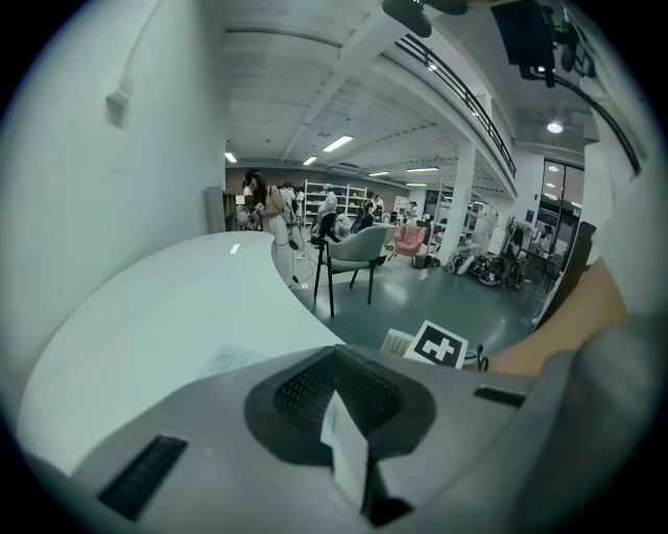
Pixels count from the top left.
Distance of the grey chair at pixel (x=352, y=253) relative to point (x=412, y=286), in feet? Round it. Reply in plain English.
Roughly 4 feet.
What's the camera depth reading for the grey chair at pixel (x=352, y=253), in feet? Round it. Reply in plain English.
Close to 4 feet.
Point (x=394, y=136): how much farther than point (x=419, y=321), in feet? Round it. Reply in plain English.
I'd say 5 feet.
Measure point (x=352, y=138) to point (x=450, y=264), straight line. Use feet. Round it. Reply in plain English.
10 feet or so.
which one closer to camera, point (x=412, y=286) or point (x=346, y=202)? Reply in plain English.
It looks like point (x=412, y=286) is nearer.
